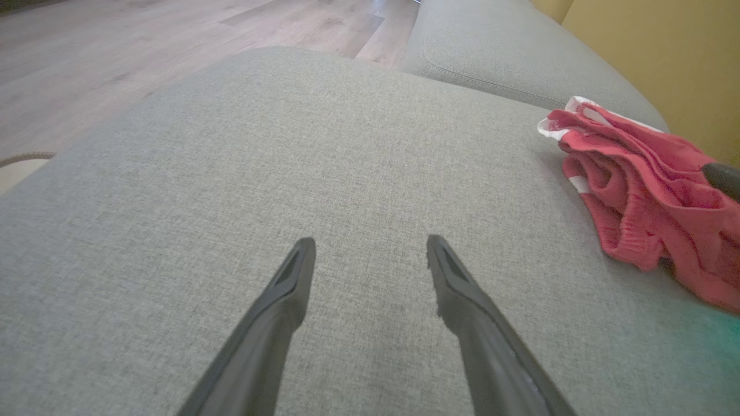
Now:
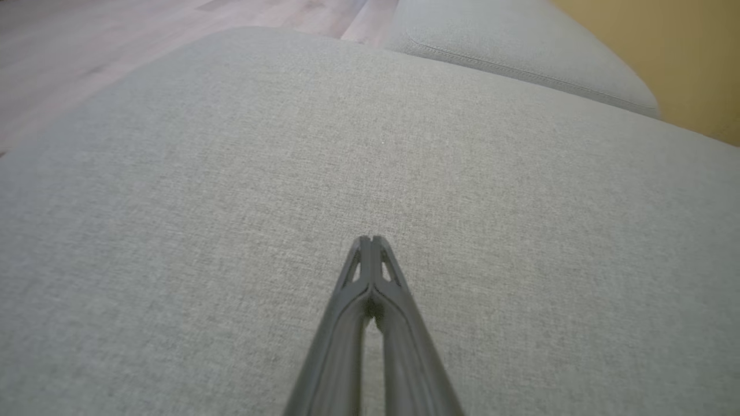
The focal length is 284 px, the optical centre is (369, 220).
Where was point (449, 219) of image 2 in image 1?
[469, 241]
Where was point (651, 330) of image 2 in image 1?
[661, 355]
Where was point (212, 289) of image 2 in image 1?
[250, 297]
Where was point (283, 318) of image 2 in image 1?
[315, 327]
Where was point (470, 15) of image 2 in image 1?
[486, 40]
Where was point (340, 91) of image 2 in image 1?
[365, 113]
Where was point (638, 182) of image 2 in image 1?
hidden
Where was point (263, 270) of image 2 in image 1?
hidden
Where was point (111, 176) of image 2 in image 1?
[155, 187]
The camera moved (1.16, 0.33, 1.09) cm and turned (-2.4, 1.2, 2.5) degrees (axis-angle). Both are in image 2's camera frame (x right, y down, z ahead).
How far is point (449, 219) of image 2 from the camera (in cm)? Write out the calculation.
Same point in image 1: (469, 241)
Lens distortion: small
Without the rotation = (469, 241) rotated by (2.4, -1.2, -2.5) degrees = (463, 225)
Disparity in x = 463 - 449 = 14 px
Pixels from centre = 463 - 369 = 94 px
Depth = (focal length · move right - pixels from centre · move ahead) / disparity = (284 · 1.16 - 94 · 1.09) / 14 = (329.44 - 102.46) / 14 = 226.98 / 14 = 16.2 cm
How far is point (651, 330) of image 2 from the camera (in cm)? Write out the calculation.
Same point in image 1: (661, 355)
Lens distortion: too large to triangulate
Depth by eye ≈ 13.8 cm
